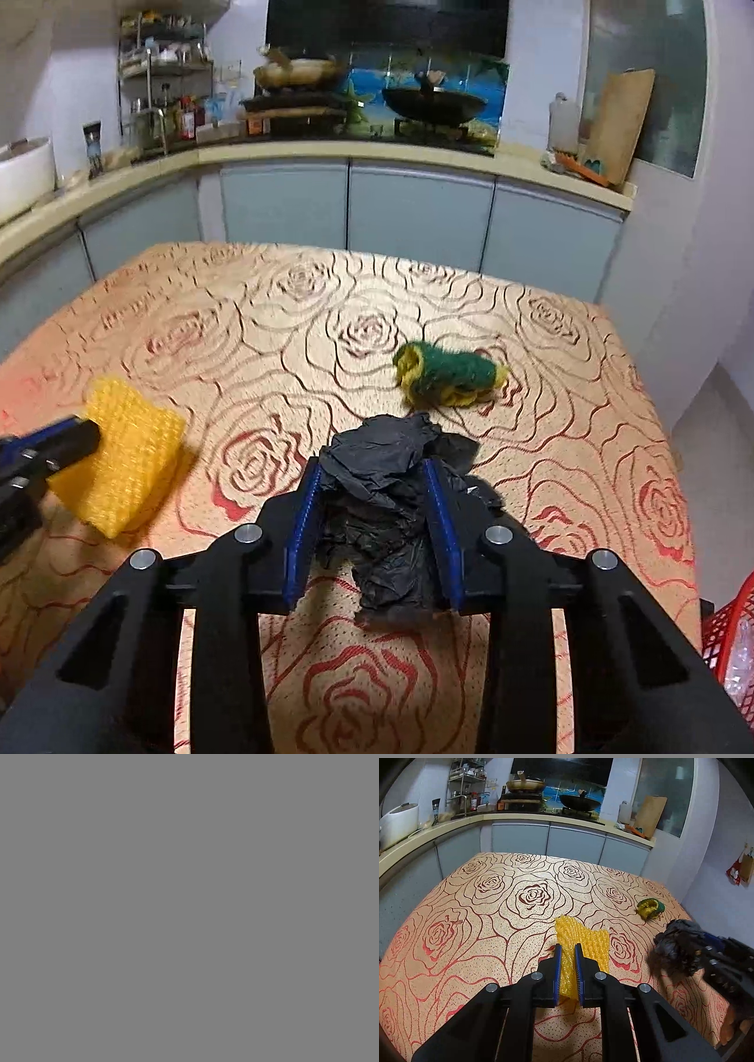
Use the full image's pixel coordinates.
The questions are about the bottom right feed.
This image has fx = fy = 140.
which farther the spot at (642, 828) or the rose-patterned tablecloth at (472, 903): the spot at (642, 828)
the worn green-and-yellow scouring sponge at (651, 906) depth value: 0.231 meters
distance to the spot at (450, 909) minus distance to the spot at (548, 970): 0.102 meters
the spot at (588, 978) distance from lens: 0.073 meters
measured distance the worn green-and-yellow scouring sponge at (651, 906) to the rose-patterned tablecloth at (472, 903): 0.311 meters
